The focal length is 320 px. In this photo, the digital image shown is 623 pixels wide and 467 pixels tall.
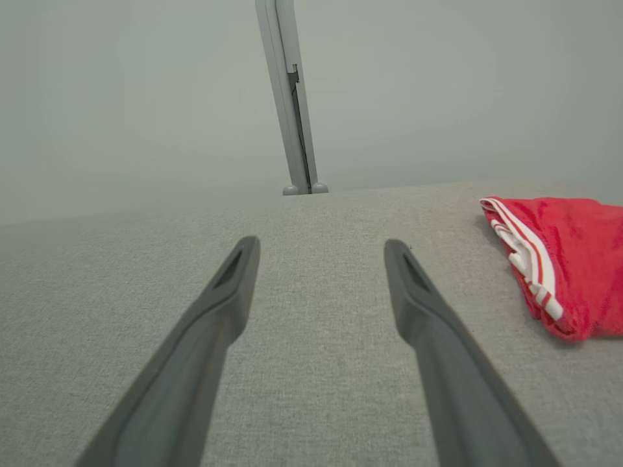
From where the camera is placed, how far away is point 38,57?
2.157 ft

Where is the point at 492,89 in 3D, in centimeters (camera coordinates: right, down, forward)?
(34.4, -27.4, 57.8)

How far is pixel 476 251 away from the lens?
0.294m

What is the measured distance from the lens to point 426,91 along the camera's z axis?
598 mm

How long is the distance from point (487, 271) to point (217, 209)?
35.0 centimetres

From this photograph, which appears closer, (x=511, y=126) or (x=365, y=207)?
(x=365, y=207)

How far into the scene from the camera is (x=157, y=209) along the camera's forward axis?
19.57 inches

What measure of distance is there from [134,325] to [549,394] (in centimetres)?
31.2

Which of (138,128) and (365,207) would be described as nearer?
(365,207)

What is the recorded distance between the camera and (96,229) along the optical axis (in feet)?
1.506

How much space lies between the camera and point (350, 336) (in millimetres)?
236

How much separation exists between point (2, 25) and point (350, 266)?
87.5cm

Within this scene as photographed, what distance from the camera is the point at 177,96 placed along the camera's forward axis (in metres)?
0.670

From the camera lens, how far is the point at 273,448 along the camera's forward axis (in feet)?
0.611

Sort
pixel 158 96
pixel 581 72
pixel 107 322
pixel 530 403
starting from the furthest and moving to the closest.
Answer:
pixel 158 96 → pixel 581 72 → pixel 107 322 → pixel 530 403

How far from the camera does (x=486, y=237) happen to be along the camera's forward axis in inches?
12.23

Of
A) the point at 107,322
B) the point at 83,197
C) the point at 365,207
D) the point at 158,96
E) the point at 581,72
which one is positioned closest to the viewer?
the point at 107,322

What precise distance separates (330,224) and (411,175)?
40.7 centimetres

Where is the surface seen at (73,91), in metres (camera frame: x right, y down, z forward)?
(-0.519, -0.309, 0.691)

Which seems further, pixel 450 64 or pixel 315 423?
pixel 450 64

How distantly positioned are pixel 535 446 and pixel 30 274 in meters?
0.490

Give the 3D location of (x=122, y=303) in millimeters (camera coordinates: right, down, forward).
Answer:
(-177, 65, 303)

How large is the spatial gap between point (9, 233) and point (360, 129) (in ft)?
2.118
